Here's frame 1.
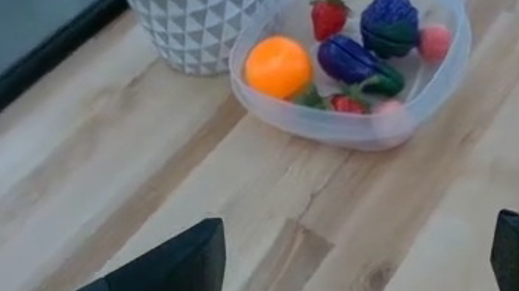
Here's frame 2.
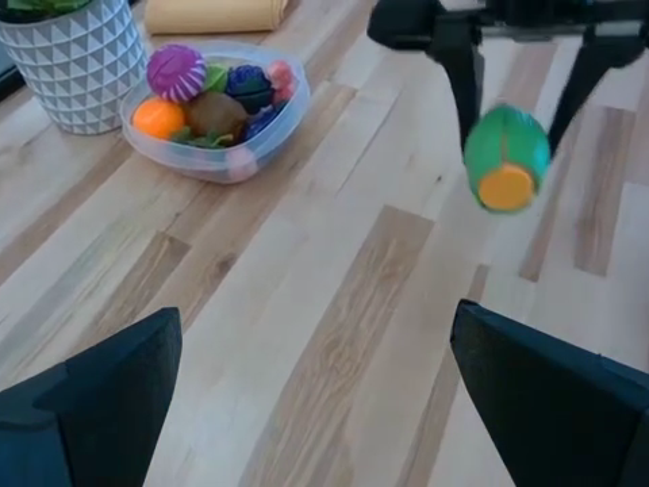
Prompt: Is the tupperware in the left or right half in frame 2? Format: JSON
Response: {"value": "left"}

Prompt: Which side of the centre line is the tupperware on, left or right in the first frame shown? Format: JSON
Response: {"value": "right"}

